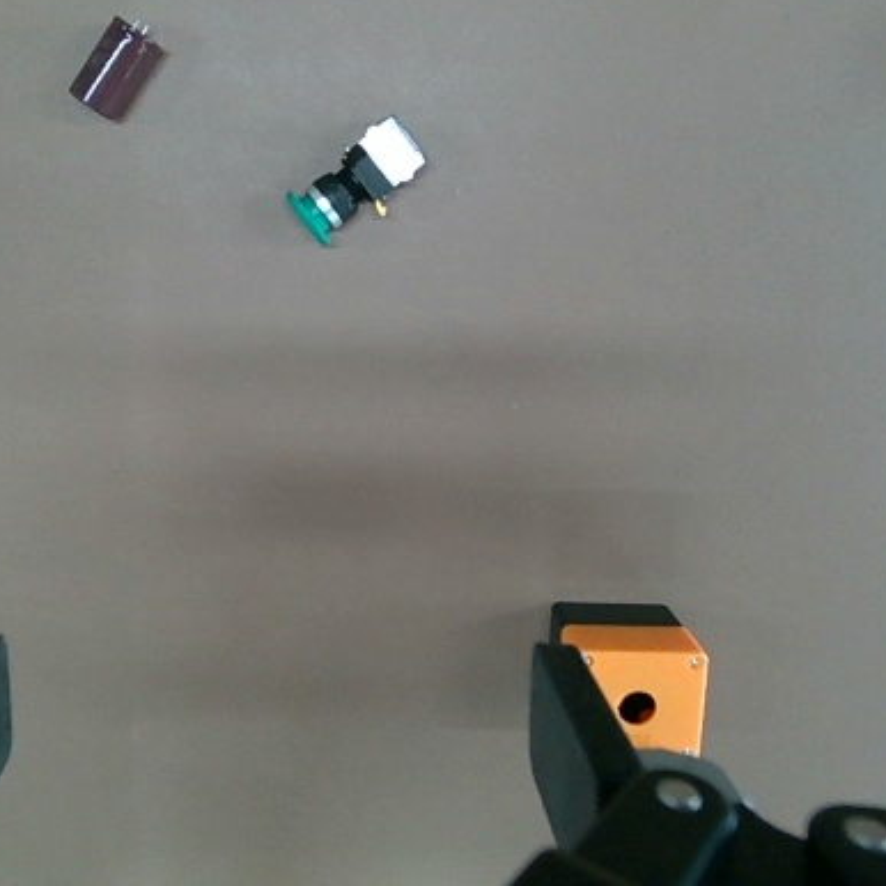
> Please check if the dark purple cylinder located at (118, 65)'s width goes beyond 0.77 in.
Yes
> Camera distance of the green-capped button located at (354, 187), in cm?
Looking through the camera, the green-capped button located at (354, 187) is about 50.7 cm away.
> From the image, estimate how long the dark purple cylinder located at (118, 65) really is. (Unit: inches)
Measured along its longest side, the dark purple cylinder located at (118, 65) is about 2.1 in.
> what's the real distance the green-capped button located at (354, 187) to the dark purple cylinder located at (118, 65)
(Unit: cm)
The distance of the green-capped button located at (354, 187) from the dark purple cylinder located at (118, 65) is about 14.9 cm.
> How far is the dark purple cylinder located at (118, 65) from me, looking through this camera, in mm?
The dark purple cylinder located at (118, 65) is at a depth of 497 mm.
